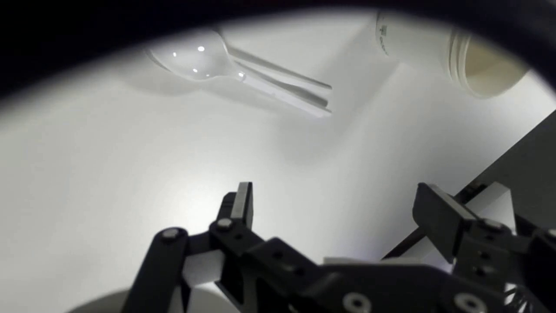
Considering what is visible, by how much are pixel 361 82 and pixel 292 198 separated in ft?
0.45

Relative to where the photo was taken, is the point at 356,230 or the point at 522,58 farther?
the point at 356,230

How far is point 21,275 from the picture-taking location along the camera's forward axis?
0.806 ft

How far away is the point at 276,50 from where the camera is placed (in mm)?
242

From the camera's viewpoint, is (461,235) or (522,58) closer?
(461,235)

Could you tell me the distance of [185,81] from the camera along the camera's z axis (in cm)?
22.6

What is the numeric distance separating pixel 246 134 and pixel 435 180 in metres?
0.28

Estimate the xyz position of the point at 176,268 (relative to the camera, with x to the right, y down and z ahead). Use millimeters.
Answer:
(-29, 34, 89)

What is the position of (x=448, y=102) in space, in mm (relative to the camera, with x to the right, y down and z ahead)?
(203, -62, 345)

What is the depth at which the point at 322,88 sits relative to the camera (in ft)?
0.90

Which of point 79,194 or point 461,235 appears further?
point 79,194

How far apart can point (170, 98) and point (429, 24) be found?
0.19 m

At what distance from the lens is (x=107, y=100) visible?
8.35 inches

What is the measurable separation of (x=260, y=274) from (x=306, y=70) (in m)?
0.21

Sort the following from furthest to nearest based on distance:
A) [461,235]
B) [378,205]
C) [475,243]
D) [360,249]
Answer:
[360,249], [378,205], [461,235], [475,243]

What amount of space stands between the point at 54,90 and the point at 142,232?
137 mm

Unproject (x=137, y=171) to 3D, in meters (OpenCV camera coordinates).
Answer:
(-0.111, 0.013, 0.243)

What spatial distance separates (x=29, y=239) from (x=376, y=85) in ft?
1.08

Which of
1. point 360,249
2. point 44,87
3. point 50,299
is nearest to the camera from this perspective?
point 44,87

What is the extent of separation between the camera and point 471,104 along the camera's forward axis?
360mm

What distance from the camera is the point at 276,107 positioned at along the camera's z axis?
264mm

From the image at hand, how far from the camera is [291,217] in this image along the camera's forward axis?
13.05 inches

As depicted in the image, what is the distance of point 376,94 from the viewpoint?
300mm
